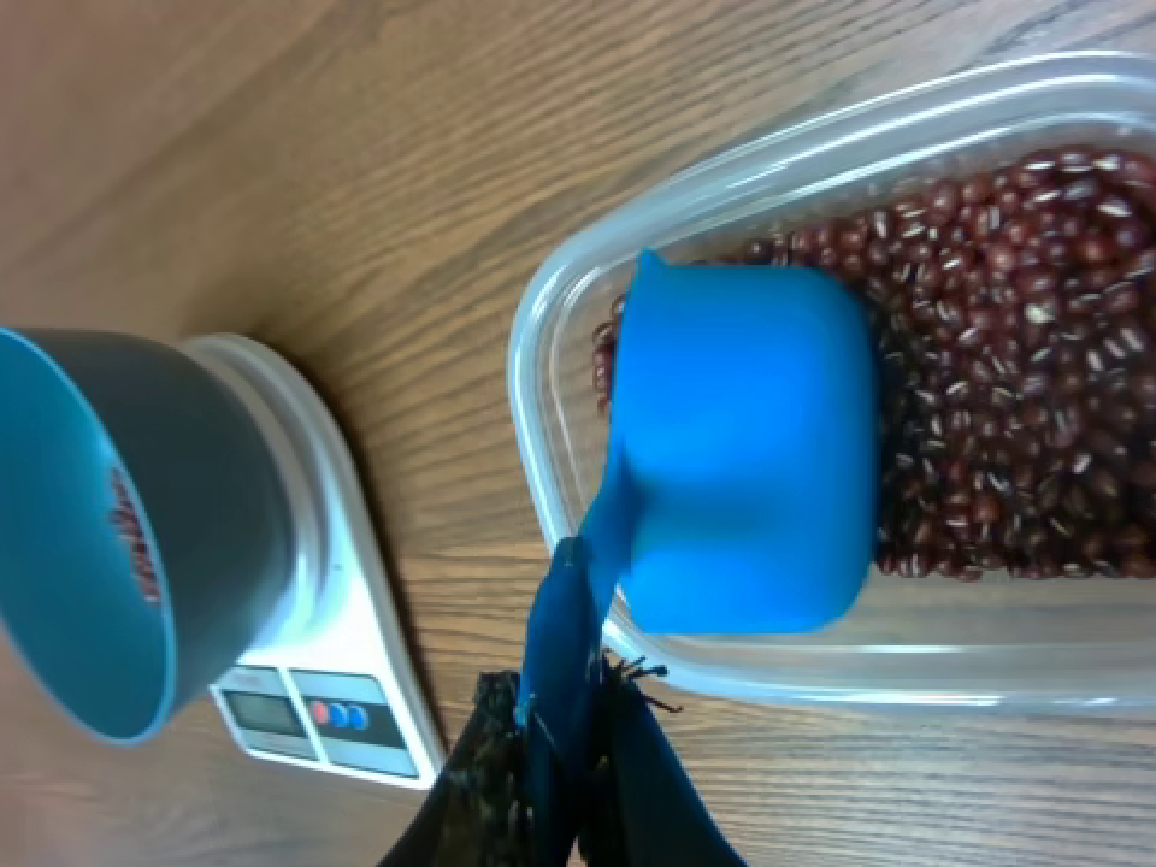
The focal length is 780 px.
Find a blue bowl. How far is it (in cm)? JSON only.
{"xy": [189, 550], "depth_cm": 26.0}
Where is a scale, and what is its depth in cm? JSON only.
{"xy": [321, 702], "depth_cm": 37.2}
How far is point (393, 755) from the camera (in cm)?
35.5
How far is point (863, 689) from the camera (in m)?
0.17
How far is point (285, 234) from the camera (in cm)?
33.8
